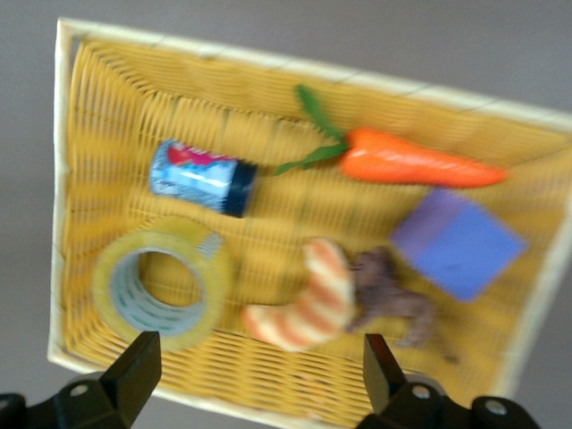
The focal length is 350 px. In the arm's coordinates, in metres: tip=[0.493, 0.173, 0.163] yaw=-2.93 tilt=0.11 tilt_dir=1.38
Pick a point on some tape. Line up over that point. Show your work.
Tape: at (126, 306)
Where the gripper would land: (282, 241)
Offset right in the image: about -0.136 m
Offset up in the image: about -0.047 m
Image right, in the arm's axes = (cos(yaw), sin(yaw)) = (cos(-2.93), sin(-2.93)) = (-0.978, -0.210)
Image up, in the arm's axes = (-sin(yaw), cos(yaw)) = (0.210, -0.978)
Move = offset right * image right + offset up * image up = -0.136 * (-0.978, -0.210) + (-0.047) * (0.210, -0.978) = (0.123, 0.075) m
Target = tip + move = (0.493, 0.173) + (0.123, 0.075) = (0.616, 0.248) m
Length of the move = sqrt(0.123^2 + 0.075^2) = 0.144 m
Lined up already (within 0.02 m)? 0.144 >= 0.02, so no
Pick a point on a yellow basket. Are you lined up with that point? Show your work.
Yellow basket: at (134, 89)
Where the gripper would land: (282, 241)
Offset right in the image: about -0.121 m
Offset up in the image: about 0.136 m
Image right, in the arm's axes = (cos(yaw), sin(yaw)) = (cos(-2.93), sin(-2.93)) = (-0.978, -0.210)
Image up, in the arm's axes = (-sin(yaw), cos(yaw)) = (0.210, -0.978)
Move = offset right * image right + offset up * image up = -0.121 * (-0.978, -0.210) + 0.136 * (0.210, -0.978) = (0.147, -0.108) m
Target = tip + move = (0.493, 0.173) + (0.147, -0.108) = (0.640, 0.065) m
Length of the move = sqrt(0.147^2 + (-0.108)^2) = 0.182 m
Lined up (within 0.02 m)? 0.182 >= 0.02, so no
